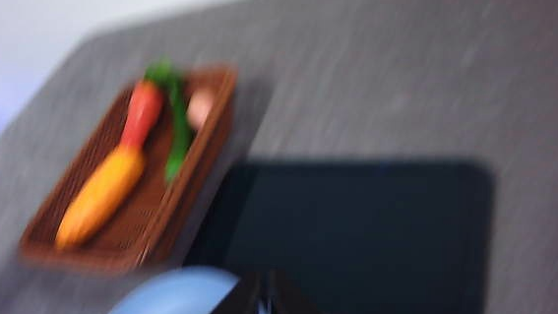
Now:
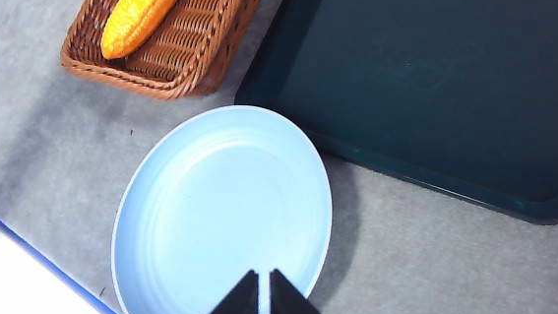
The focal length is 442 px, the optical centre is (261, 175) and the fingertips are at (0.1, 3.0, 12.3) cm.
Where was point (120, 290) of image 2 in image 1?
out of view
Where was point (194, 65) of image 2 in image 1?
[144, 241]
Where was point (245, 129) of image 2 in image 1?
[194, 289]
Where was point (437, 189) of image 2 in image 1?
out of view
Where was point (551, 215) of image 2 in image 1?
out of view
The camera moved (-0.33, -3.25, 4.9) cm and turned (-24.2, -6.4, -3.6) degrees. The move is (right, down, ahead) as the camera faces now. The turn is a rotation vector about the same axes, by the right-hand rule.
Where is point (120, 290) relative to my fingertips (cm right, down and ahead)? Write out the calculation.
In image 1: out of view, so can't triangulate
Estimated depth ~ 35.4 cm
Right of the camera = (x - centre x) * depth / focal length = (120 - 261) * 35.4 / 442 = -11.3 cm
Down from the camera = (y - centre y) * depth / focal length = (290 - 175) * 35.4 / 442 = 9.2 cm
Offset = (right, down, depth) - fingertips = (-11.3, 9.2, 35.4) - (0.1, 3.0, 12.3) = (-11.4, 6.2, 23.1) cm
Would the fingertips close on that exact spot? no
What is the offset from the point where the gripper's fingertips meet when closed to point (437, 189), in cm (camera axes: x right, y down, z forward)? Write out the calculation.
In image 1: out of view, so can't triangulate
Estimated depth ~ 28.7 cm
Right of the camera = (x - centre x) * depth / focal length = (437 - 261) * 28.7 / 442 = 11.4 cm
Down from the camera = (y - centre y) * depth / focal length = (189 - 175) * 28.7 / 442 = 0.9 cm
Offset = (right, down, depth) - fingertips = (11.4, 0.9, 28.7) - (0.1, 3.0, 12.3) = (11.3, -2.1, 16.4) cm
Would the fingertips close on that exact spot? no
